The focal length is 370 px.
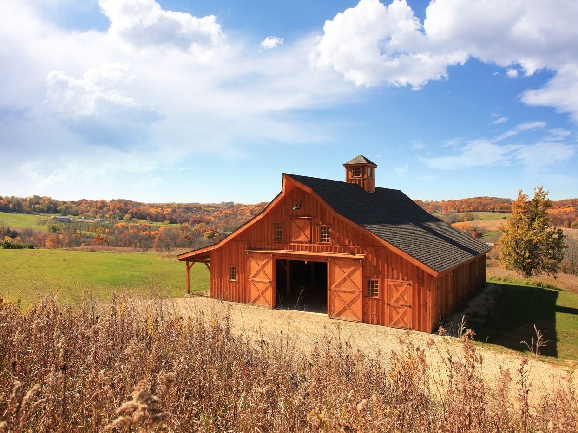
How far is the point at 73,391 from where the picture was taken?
132 inches

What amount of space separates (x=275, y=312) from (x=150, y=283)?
6663 millimetres

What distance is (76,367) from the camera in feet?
12.9

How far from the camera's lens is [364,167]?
24.5m

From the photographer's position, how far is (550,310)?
20.5 meters

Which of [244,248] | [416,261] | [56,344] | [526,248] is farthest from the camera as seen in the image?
[526,248]

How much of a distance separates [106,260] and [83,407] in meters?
33.6

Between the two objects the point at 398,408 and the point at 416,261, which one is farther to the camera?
the point at 416,261

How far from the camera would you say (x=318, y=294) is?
75.9 ft

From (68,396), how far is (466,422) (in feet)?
12.0

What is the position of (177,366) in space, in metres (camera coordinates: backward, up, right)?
(-3.67, -1.48, -1.10)

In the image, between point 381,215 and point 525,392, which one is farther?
point 381,215

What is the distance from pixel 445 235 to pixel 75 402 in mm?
23971

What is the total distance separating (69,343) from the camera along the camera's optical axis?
4386mm

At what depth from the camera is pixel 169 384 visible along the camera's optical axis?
3.02m

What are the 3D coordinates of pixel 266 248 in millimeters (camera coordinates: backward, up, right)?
(-19252, -1656, -1184)

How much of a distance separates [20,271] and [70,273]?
2.96m

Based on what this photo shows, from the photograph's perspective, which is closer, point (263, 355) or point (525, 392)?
point (525, 392)

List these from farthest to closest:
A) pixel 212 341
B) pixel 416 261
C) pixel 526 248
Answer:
pixel 526 248, pixel 416 261, pixel 212 341

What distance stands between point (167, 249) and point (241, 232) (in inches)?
1854

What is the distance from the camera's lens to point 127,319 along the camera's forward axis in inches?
243

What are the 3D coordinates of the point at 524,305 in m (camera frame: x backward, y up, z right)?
(-21.34, -5.02, 13.33)

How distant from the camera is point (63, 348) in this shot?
342 centimetres
